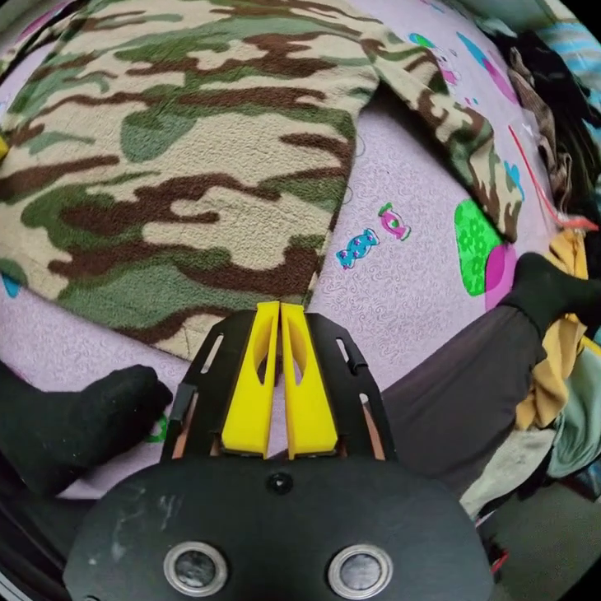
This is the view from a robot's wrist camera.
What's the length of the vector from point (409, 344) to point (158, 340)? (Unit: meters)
Approximately 0.298m.
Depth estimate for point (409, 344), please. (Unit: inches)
Approximately 11.2in.
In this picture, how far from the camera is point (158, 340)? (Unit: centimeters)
Approximately 19.7cm.
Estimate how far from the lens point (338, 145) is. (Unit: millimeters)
Approximately 208mm.
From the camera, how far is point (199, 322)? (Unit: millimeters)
Approximately 207mm.
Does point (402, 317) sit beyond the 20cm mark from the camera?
Yes.
